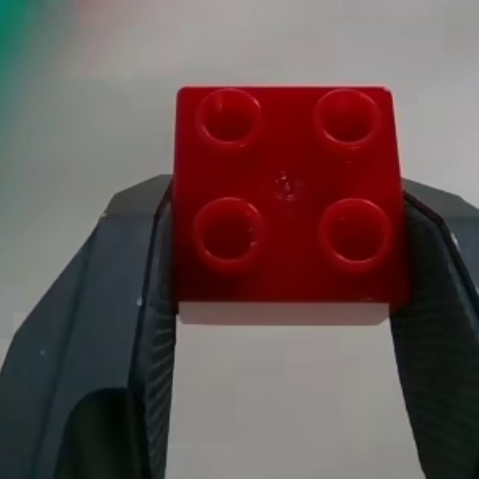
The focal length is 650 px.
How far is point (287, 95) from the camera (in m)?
0.095
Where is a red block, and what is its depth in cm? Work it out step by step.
Pixel: (287, 173)
Edge pixels: (171, 197), (401, 197)
Size in pixels = 401 - 171 = 230 px
Physical size ~ 3.2 cm
Distance from the camera = focal length * physical size / size in pixels = 650 * 3.2 / 230 = 9.0 cm
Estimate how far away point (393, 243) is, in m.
0.086
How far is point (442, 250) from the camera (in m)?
0.074
